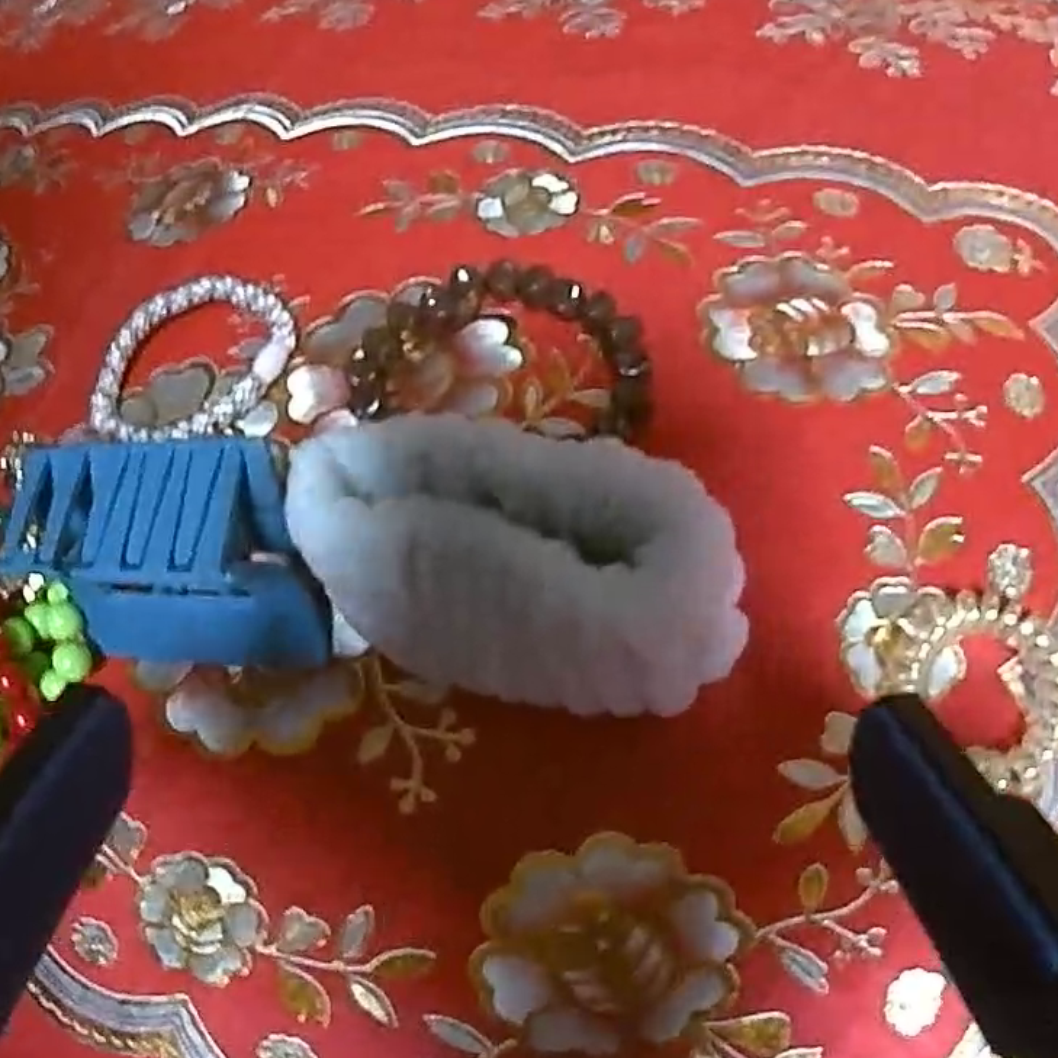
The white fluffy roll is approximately 0.05 m in width.
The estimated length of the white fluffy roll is 0.08 m.
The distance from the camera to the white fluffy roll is 0.14 m.
